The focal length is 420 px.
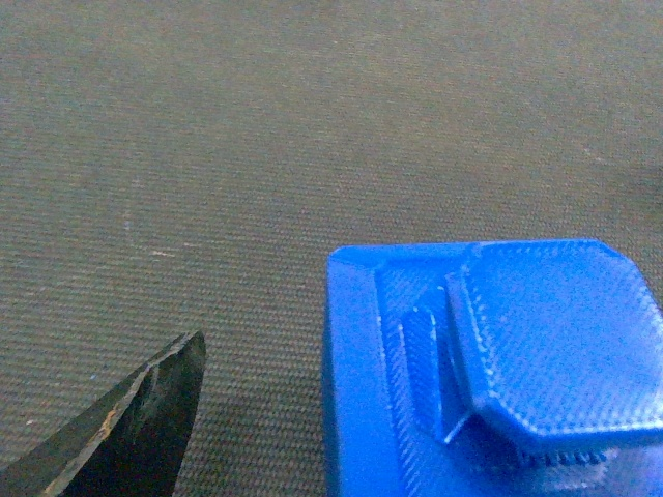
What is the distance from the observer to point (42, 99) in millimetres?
195

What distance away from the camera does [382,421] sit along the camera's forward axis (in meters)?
0.058

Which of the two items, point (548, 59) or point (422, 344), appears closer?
point (422, 344)

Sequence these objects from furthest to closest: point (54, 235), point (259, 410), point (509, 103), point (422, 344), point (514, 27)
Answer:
point (514, 27), point (509, 103), point (54, 235), point (259, 410), point (422, 344)

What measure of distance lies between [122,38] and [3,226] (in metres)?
0.132

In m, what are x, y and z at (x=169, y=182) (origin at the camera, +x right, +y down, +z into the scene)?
(-0.071, -0.031, 0.172)

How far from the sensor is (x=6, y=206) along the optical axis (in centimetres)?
16.0

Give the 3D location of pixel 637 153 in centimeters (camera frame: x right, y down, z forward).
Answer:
(14.3, -5.1, 20.1)

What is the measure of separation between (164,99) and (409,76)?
12.8 cm

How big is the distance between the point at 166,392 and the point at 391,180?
0.415 feet

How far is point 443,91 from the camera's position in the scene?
0.728 ft

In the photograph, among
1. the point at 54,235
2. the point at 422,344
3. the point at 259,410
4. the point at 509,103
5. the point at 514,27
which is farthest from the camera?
the point at 514,27

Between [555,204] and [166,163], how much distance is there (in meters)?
0.167

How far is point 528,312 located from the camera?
0.188ft

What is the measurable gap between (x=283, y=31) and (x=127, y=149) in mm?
123

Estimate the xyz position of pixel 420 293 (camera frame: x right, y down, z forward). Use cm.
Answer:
(1.2, 0.6, 6.7)

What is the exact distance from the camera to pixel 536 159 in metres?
0.194

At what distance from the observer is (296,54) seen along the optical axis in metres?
0.233

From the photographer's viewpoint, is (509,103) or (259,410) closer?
(259,410)

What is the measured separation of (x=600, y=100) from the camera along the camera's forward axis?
8.87 inches

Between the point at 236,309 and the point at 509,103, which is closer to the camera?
the point at 236,309

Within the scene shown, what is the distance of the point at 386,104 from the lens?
21.2cm

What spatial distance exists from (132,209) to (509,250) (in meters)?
0.147
